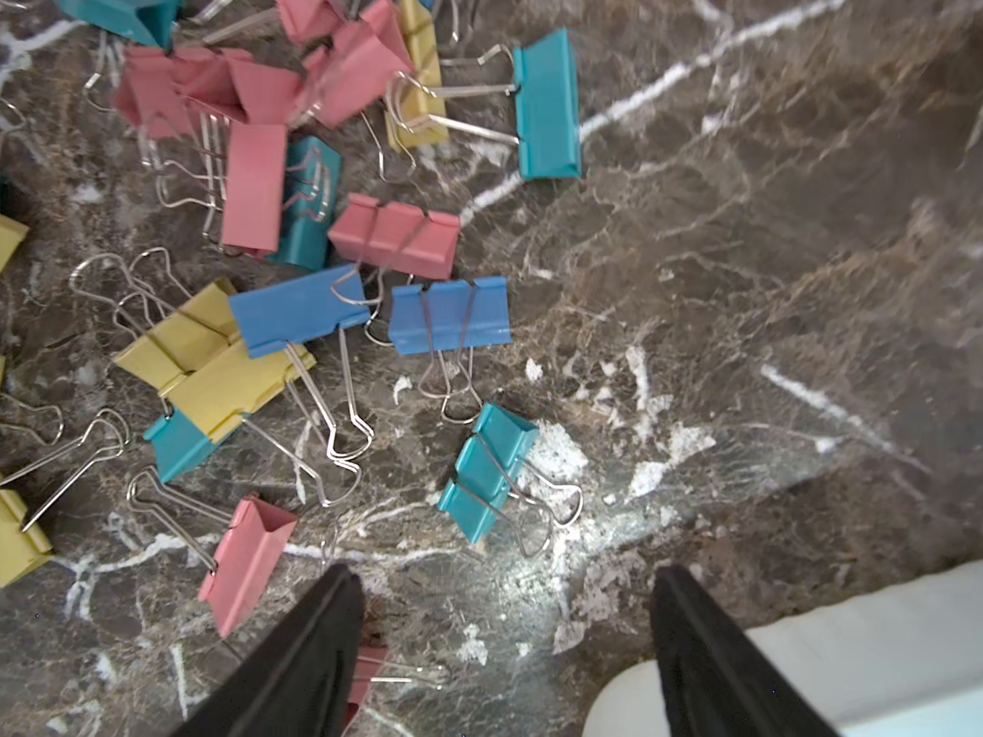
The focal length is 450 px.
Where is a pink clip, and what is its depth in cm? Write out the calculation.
Pixel: (248, 564)
Opposite edges: (214, 555), (268, 580)
Apparent size = √((268 - 214)² + (580 - 555)²) = 60 px
Physical size ≈ 2.8 cm
Depth = focal length × physical size / apparent size = 450 × 2.8 / 60 = 21.0 cm
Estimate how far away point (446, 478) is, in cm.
21.1
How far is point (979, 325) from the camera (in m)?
0.194
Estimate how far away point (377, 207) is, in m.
0.201
